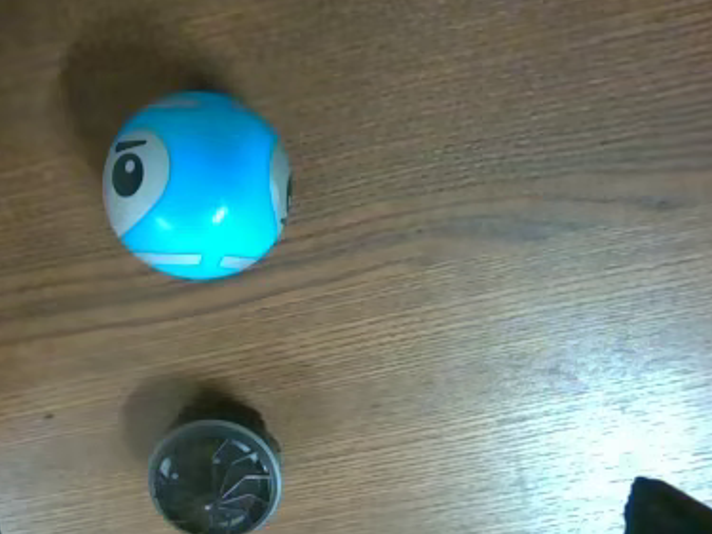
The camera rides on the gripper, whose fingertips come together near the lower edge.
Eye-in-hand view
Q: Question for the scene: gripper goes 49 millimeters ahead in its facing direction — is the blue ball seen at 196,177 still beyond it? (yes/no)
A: yes
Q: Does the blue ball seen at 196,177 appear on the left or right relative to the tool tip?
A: Left, that's it.
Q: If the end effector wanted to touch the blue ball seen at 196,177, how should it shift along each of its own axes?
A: You'd move 29 millimeters to the left, 28 millimeters up and 102 millimeters forward.
